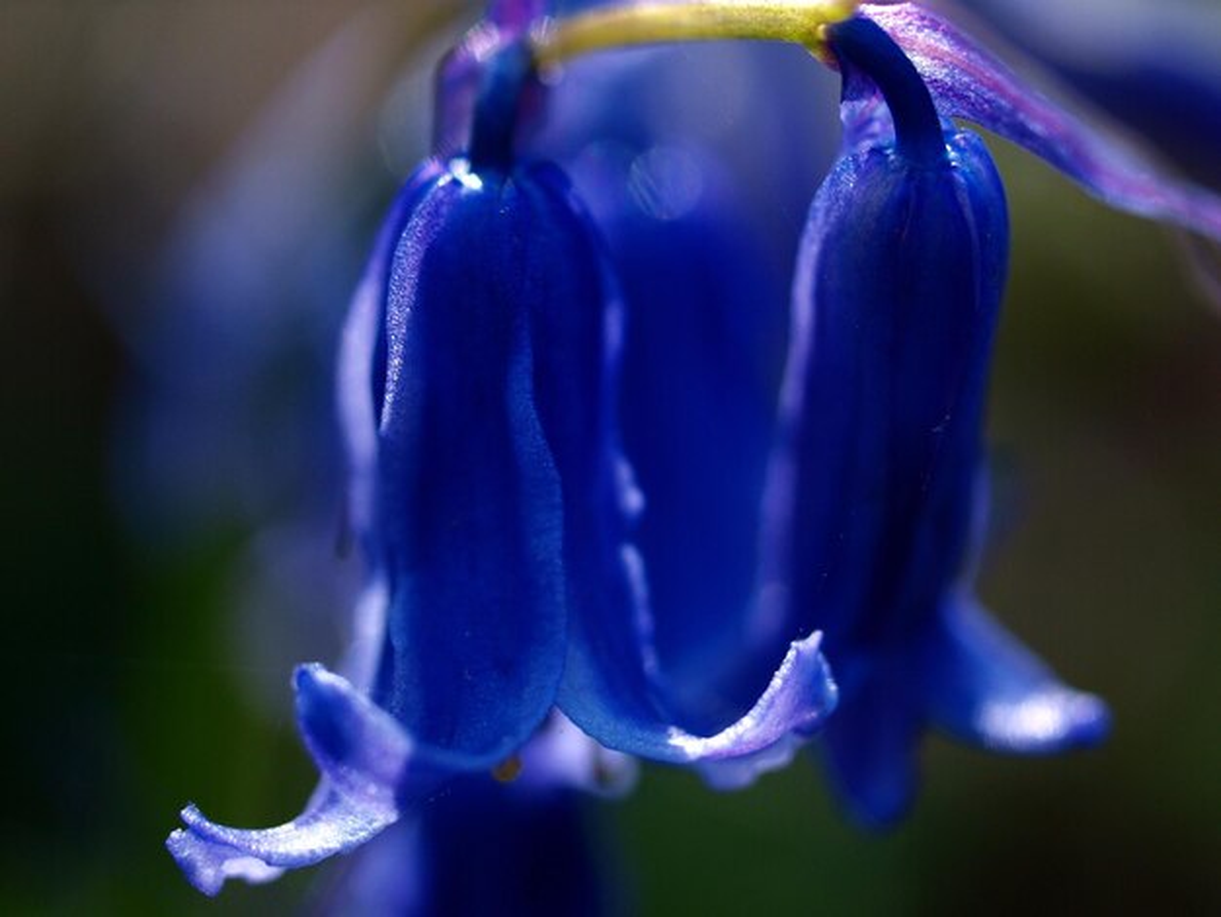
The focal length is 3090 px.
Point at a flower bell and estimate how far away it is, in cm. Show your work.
Position in the image: (486, 521)
Opposite edges: (469, 773), (521, 47)
Span in the image = sqrt((521 - 469)^2 + (773 - 47)^2) = 728 px
Actual span: about 1.9 cm
Distance from the camera = focal length * actual span / span in the image = 3090 * 1.9 / 728 = 8.1 cm
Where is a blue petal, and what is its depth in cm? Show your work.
Position in the image: (603, 531)
Opposite edges: (521, 186), (691, 759)
Span in the image = sqrt((691 - 521)^2 + (759 - 186)^2) = 598 px
Actual span: about 1.6 cm
Distance from the camera = focal length * actual span / span in the image = 3090 * 1.6 / 598 = 8.3 cm
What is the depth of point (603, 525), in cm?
8.1
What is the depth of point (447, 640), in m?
0.080
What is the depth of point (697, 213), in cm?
10.2
